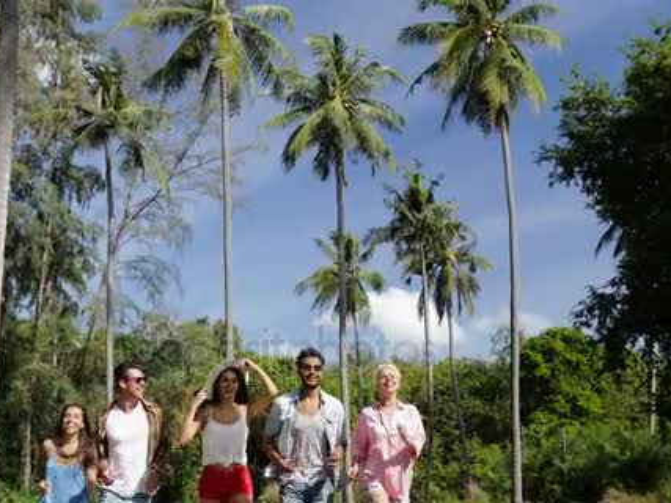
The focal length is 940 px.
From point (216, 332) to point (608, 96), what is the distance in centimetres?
1974

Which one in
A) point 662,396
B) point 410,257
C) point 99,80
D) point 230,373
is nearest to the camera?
point 230,373

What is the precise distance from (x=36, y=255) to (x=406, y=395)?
19.9 m

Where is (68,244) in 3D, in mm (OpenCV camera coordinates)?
(-9298, -247, 32406)

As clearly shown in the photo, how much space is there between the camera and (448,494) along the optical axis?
35510 mm

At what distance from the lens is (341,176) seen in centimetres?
3117

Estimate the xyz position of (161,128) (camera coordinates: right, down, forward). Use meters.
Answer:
(-5.69, -4.03, 30.54)

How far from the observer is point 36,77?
28409 millimetres

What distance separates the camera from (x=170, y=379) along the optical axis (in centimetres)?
3248

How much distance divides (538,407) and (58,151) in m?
22.3

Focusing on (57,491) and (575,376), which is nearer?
(57,491)

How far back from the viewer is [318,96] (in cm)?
3095

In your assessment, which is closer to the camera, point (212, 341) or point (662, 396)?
point (662, 396)

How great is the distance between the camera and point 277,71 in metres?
26.6

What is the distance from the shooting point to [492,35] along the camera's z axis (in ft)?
80.6

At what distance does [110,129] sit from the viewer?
98.0ft

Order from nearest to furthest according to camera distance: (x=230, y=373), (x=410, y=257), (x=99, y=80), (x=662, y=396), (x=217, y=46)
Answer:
(x=230, y=373) < (x=662, y=396) < (x=217, y=46) < (x=99, y=80) < (x=410, y=257)

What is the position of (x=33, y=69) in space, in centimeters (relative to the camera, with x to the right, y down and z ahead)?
(-916, -552, 2822)

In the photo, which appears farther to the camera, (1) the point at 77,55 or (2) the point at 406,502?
(1) the point at 77,55

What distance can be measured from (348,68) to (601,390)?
18503 mm

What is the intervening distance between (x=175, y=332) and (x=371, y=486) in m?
27.0

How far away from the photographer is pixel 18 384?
30297 mm

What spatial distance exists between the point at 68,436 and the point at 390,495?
7.71 ft
